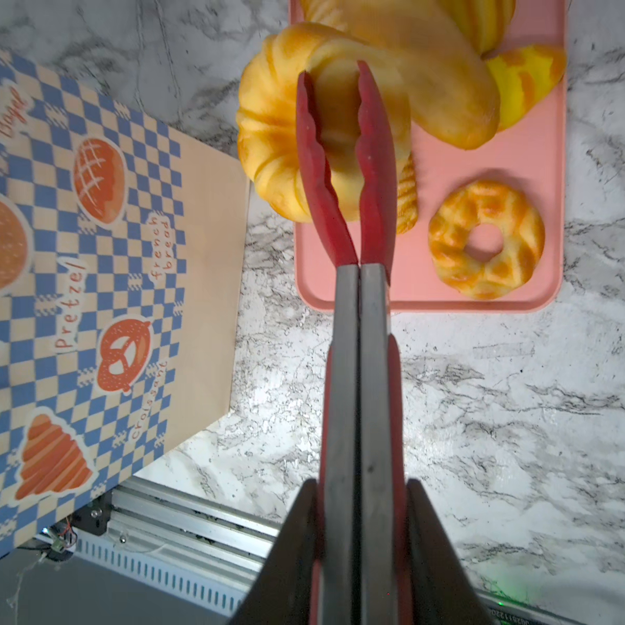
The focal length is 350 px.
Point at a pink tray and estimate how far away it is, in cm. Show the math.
Location: (522, 157)
Endpoints: (419, 194), (563, 197)
Span in the image = √((563 − 419)² + (197 − 194)²) = 144 px
Physical span ≈ 13.6 cm
Depth = focal length × physical span / span in the image = 350 × 13.6 / 144 = 33.1 cm
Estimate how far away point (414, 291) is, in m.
0.368
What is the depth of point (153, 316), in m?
0.282
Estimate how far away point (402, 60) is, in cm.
28.7
